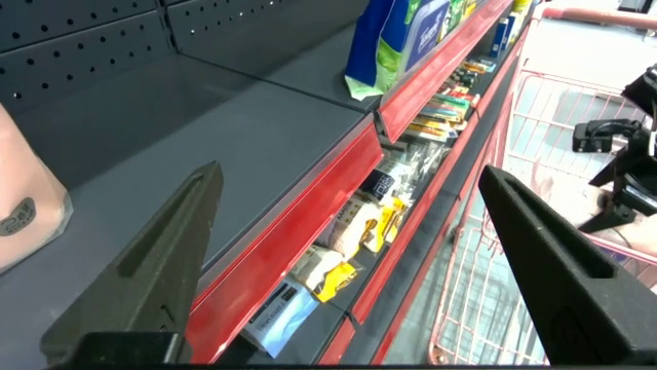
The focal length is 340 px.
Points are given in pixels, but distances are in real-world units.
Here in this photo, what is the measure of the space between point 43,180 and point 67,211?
0.034m

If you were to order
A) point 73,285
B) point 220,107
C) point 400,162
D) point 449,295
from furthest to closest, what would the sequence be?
point 449,295, point 400,162, point 220,107, point 73,285

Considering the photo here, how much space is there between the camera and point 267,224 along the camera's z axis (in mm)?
242

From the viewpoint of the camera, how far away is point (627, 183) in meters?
0.459

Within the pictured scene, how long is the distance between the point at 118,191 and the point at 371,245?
1.782 feet

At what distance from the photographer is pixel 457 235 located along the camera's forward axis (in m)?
1.327

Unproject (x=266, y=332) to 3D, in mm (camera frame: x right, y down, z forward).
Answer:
(-105, 236, 564)

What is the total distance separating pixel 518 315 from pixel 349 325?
0.828 meters

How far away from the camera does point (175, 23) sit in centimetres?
45.6

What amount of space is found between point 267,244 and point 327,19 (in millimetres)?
458

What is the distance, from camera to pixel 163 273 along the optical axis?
82 millimetres

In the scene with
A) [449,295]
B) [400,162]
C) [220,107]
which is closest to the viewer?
[220,107]

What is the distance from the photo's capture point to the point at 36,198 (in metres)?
0.214

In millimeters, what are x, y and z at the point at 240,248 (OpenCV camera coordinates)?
(-59, 38, 226)

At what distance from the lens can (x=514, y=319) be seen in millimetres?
1151

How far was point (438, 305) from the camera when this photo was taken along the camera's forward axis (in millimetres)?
1165

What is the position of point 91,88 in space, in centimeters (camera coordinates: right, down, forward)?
(-27.7, -11.9, 39.1)

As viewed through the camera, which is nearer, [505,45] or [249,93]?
[249,93]

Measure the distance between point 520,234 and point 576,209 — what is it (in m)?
0.518

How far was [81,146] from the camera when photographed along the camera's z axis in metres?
0.311

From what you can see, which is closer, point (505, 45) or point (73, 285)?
point (73, 285)

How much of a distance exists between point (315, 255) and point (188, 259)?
587 mm

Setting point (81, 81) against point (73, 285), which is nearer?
point (73, 285)
